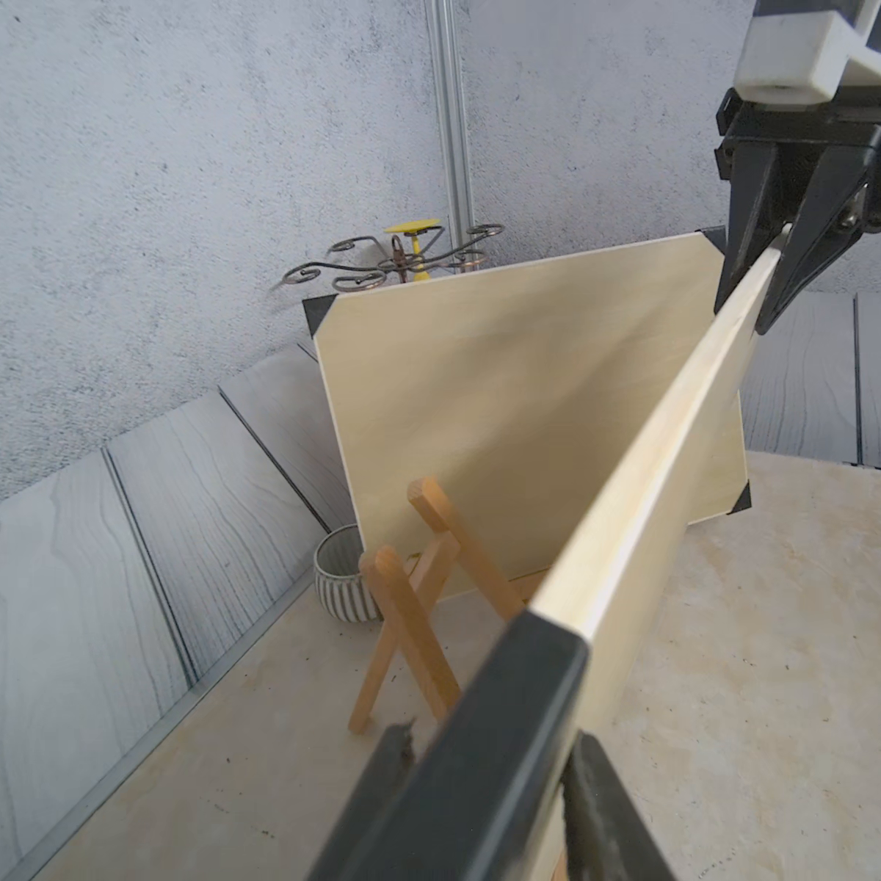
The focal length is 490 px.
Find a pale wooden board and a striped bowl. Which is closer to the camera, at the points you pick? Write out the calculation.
Pale wooden board: pixel (66, 674), depth ≈ 41.6 cm
Striped bowl: pixel (345, 597), depth ≈ 52.3 cm
Comparison: 41.6 < 52.3
Closer: pale wooden board
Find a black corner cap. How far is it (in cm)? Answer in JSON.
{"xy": [316, 307], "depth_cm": 44.9}
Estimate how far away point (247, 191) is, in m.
0.526
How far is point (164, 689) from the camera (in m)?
0.492
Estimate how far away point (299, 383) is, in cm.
61.7
